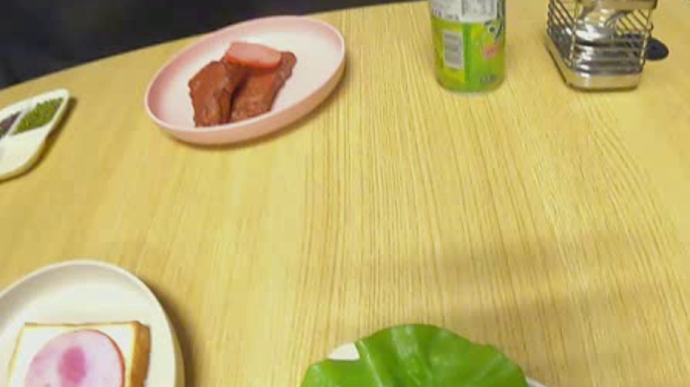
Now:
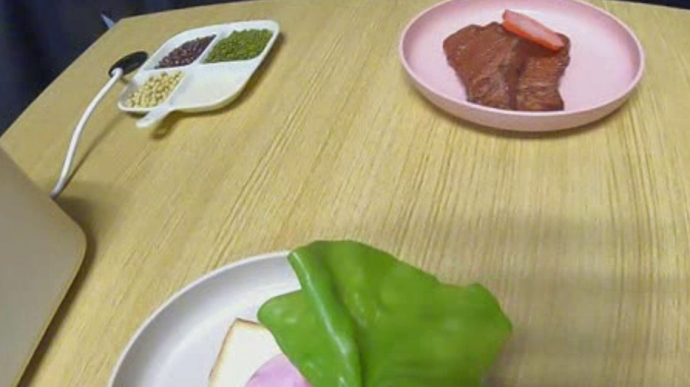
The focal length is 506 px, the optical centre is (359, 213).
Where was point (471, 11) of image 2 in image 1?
[213, 49]
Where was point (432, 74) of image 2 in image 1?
[172, 110]
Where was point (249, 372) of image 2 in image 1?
[31, 358]
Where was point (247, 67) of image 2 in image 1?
[42, 133]
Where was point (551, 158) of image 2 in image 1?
[262, 159]
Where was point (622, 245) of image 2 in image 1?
[313, 220]
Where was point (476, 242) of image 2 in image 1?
[194, 239]
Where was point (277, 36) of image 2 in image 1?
[67, 101]
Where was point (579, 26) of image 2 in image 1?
[301, 41]
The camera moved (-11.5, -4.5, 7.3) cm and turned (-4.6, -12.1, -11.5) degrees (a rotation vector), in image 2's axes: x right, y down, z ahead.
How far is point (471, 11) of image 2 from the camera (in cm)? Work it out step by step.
Match in image 1: (213, 49)
Lens distortion: too large to triangulate
Depth ≈ 45.7 cm
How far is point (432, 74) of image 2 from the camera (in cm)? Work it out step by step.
Match in image 1: (172, 110)
Lens distortion: too large to triangulate
Depth ≈ 41.4 cm
